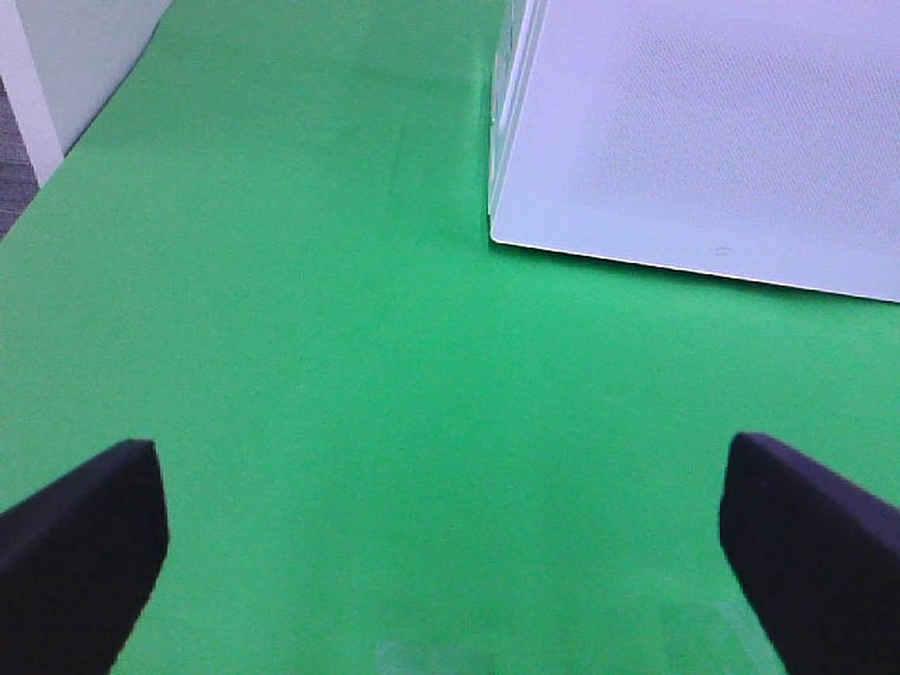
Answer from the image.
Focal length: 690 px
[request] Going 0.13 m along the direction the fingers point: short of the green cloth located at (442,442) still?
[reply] Yes.
